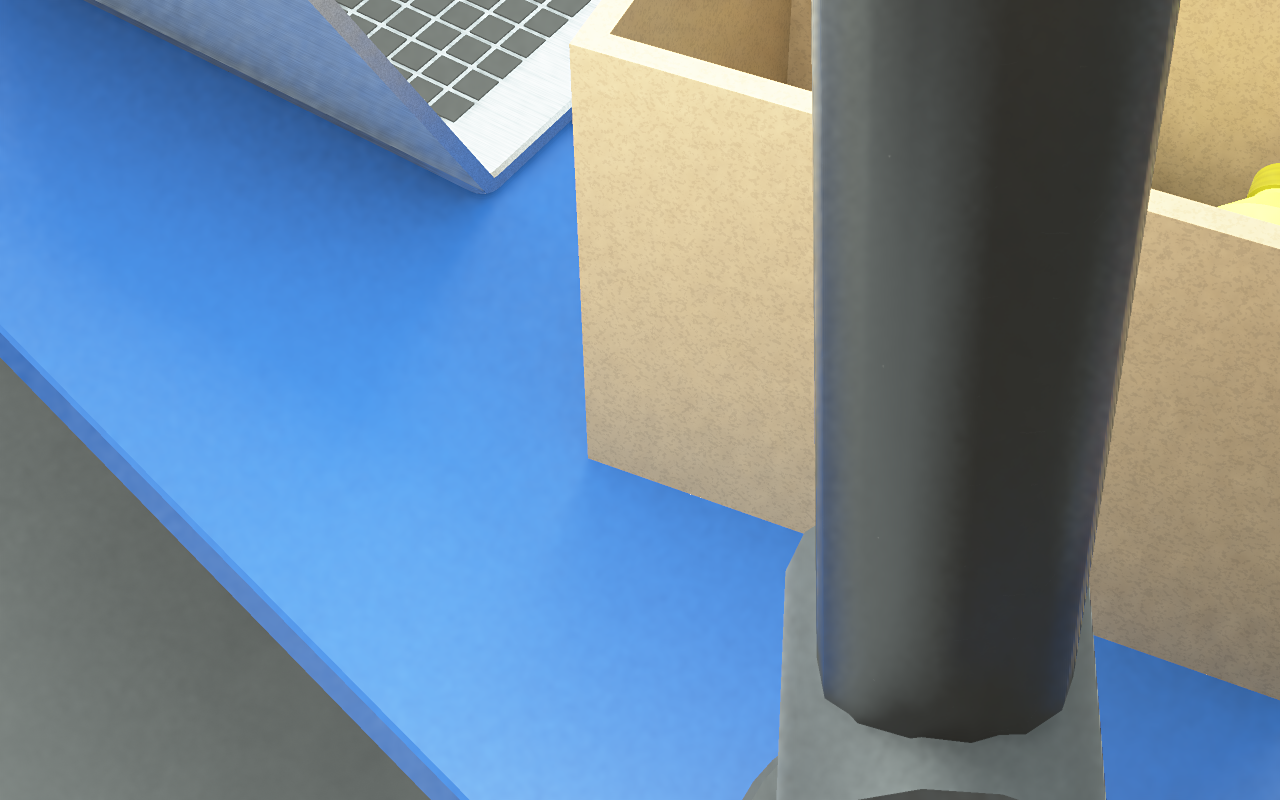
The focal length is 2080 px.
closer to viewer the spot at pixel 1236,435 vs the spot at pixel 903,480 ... The spot at pixel 903,480.
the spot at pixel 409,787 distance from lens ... 1.780 m.
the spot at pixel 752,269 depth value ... 0.739 m.
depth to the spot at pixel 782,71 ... 0.917 m.
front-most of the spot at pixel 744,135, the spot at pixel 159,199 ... The spot at pixel 744,135.
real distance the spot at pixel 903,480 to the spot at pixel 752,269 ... 0.255 m.
